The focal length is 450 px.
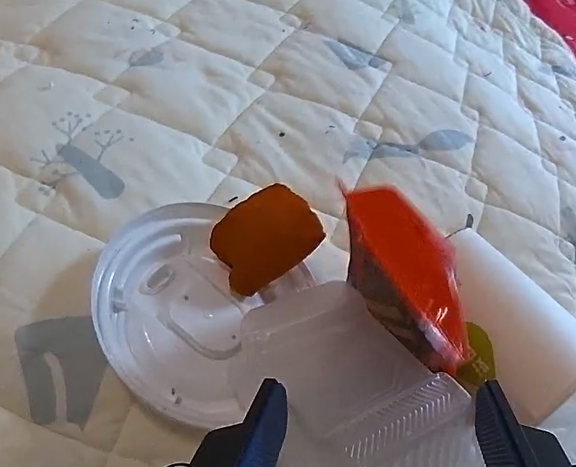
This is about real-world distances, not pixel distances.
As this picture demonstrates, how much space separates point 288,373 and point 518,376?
0.288 ft

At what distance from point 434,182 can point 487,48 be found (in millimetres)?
250

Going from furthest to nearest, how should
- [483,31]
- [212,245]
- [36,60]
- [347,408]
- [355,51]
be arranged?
[483,31] → [355,51] → [36,60] → [212,245] → [347,408]

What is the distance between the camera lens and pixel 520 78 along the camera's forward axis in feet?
1.281

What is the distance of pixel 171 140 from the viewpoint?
226mm

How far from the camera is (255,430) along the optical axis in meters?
0.090

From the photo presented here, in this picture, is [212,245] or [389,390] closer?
[389,390]

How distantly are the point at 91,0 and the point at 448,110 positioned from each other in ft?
0.904

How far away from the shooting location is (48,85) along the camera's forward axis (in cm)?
22.1

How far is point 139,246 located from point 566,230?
0.267 m

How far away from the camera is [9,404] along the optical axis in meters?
0.133

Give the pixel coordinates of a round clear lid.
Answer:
(160,308)

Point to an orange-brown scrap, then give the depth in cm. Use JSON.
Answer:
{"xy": [266, 237], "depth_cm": 18.1}

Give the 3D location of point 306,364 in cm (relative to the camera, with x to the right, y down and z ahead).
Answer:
(0.5, 3.7, 12.3)

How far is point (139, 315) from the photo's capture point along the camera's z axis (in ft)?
0.551

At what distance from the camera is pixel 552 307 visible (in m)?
0.163

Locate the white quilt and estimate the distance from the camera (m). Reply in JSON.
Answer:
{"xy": [232, 48], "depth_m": 0.282}

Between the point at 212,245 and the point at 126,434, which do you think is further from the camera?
the point at 212,245

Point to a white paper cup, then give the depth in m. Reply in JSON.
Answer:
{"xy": [524, 331], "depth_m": 0.151}

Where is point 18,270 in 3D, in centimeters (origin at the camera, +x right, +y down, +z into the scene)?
(-11.1, 1.2, 15.9)

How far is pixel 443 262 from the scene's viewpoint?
116 millimetres

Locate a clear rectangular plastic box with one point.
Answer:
(378, 426)

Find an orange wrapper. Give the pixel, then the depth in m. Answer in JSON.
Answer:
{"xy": [404, 273], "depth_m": 0.111}
